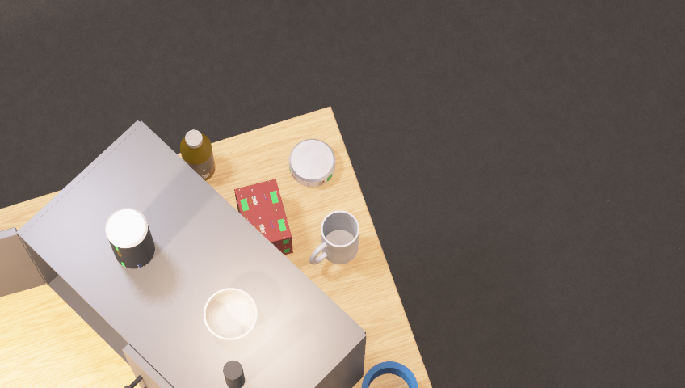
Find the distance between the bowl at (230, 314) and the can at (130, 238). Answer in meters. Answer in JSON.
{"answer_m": 0.21}
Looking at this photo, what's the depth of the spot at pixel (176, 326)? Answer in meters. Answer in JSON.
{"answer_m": 2.70}
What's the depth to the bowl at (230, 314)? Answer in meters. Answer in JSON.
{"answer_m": 2.70}
